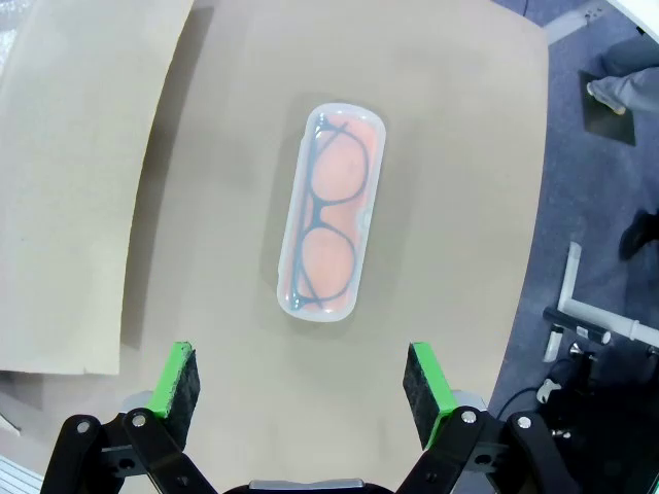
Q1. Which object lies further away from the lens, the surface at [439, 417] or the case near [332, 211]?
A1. case near [332, 211]

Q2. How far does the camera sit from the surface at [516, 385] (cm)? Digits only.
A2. 127.0

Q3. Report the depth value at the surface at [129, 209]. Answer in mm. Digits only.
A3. 239

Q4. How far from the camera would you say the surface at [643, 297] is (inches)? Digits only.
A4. 52.1

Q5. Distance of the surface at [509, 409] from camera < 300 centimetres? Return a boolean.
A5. True

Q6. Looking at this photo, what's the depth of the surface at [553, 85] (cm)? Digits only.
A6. 116.7

